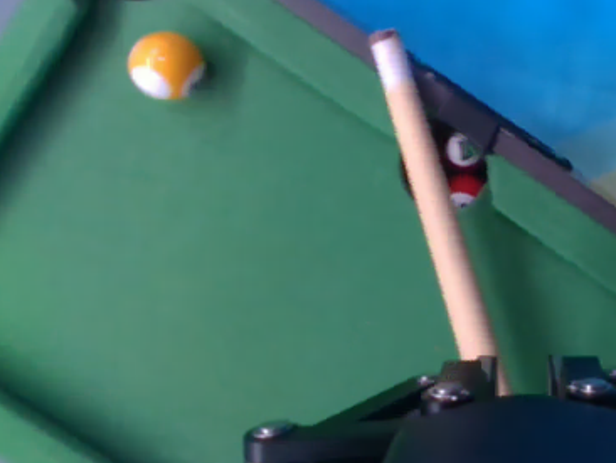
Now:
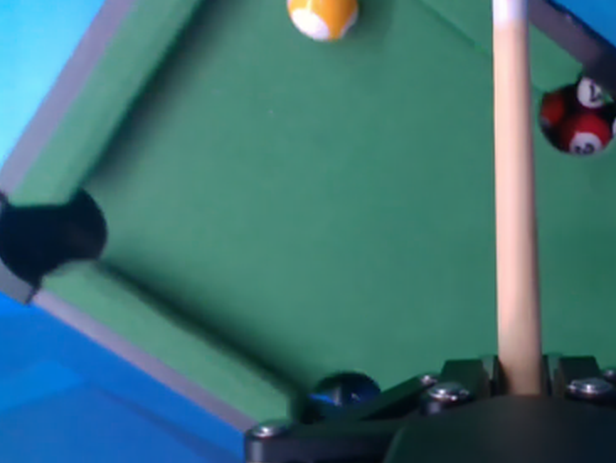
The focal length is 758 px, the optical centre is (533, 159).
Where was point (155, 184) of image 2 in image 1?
[0, 263]
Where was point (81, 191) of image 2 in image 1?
out of view
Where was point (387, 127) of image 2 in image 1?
[242, 189]
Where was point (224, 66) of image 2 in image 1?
[73, 134]
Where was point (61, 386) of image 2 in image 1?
out of view
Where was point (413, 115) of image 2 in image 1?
[268, 175]
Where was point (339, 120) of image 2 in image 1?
[191, 185]
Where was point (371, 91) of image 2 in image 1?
[223, 153]
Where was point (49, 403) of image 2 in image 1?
out of view
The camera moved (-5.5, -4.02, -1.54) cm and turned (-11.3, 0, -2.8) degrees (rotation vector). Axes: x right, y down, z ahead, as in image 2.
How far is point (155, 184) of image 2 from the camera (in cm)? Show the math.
In image 1: (0, 263)
Lens distortion: small
Corrected for the turn = (0, 263) rotated by (11.3, 0, 2.8) degrees = (1, 87)
Disparity in x = 1 − 155 = -154 px
Pixels from centre = 1 − 533 = -532 px
Depth = (focal length × move right − pixels from centre × move ahead) / disparity = (758 × (-5.5) − (-532) × (-1.54)) / (-154) = (-4169 − 819.28) / (-154) = -4988.28 / (-154) = 32.4 cm
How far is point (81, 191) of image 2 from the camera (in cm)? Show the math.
In image 1: out of view, so can't triangulate
Depth ≈ 33.1 cm
